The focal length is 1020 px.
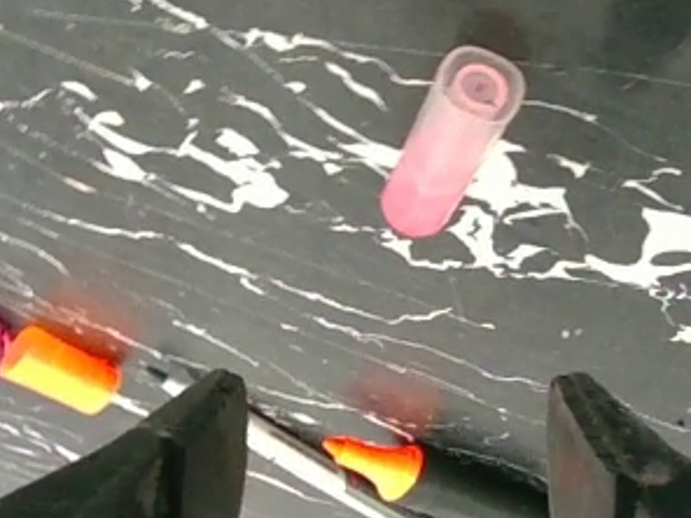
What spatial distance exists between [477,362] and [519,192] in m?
0.078

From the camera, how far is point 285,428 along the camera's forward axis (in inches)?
13.18

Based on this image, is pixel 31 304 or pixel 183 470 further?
pixel 31 304

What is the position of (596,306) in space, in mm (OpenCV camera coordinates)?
(50, 10, 198)

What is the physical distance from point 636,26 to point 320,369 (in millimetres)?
166

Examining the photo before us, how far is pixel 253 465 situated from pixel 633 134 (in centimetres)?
26.9

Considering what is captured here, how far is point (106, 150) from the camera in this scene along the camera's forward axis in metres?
0.209

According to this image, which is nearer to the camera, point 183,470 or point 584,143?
point 183,470

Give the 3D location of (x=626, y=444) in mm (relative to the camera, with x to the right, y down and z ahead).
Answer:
(31, 20, 108)

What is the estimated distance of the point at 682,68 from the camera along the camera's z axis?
0.134 metres

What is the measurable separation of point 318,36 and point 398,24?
0.014m

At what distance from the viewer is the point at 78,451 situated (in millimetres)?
468

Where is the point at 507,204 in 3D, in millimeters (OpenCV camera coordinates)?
(29, -10, 177)

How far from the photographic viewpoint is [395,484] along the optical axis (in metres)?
0.298

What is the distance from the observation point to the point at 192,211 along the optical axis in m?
0.220

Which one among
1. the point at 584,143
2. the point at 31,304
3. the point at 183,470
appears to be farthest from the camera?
the point at 31,304

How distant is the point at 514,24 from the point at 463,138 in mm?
18

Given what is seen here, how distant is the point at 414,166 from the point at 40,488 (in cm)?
7.8

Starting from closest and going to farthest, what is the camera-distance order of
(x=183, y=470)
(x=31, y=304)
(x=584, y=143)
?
(x=183, y=470) → (x=584, y=143) → (x=31, y=304)

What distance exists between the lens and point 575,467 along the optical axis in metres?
0.116

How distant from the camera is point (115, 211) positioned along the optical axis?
233 mm

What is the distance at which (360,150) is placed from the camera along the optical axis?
17.8 cm
